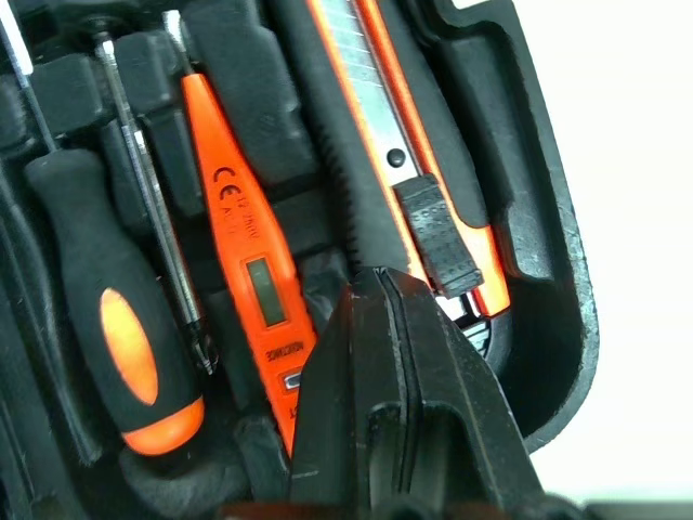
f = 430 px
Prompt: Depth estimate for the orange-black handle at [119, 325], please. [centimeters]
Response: 10.4 centimeters

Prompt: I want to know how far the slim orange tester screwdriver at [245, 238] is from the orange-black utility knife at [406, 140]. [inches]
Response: 1.8 inches

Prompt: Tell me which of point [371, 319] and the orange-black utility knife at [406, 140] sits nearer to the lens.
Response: Point [371, 319]

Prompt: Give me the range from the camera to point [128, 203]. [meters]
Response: 0.109 meters

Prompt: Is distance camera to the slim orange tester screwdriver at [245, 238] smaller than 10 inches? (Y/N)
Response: Y

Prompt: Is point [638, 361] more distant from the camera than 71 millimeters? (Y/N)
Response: Y

